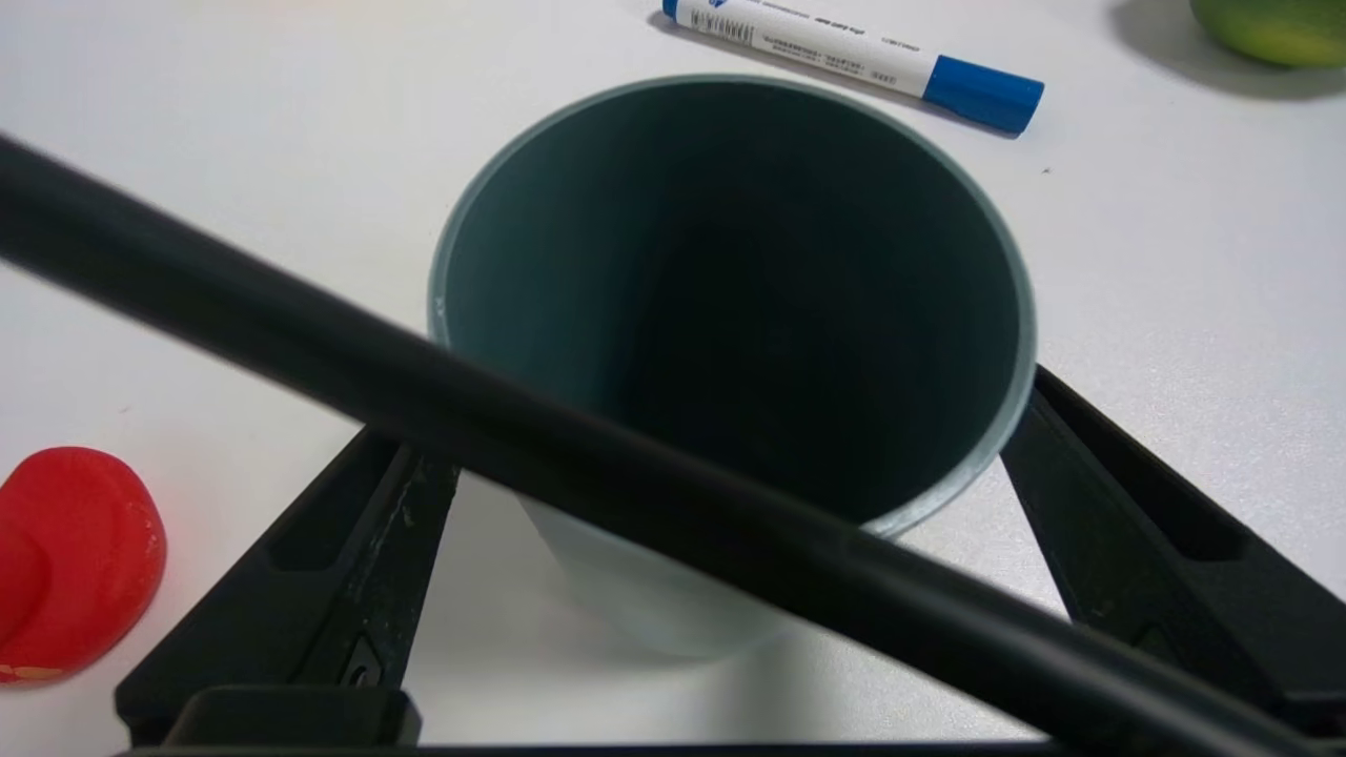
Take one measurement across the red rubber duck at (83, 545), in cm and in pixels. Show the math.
Physical size ≈ 5.0 cm
Edge pixels: (83, 447), (83, 670)
Size in pixels = 670 − 447 = 223 px
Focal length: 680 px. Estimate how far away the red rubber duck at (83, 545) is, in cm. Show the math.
Distance = focal length × physical size / size in pixels = 680 × 5.0 / 223 = 15.2 cm
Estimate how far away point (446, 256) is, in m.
0.08
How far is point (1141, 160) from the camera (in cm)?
23.5
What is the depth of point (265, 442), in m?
0.18
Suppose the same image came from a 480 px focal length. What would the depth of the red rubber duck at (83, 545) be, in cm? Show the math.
Distance = focal length × physical size / size in pixels = 480 × 5.0 / 223 = 10.8 cm
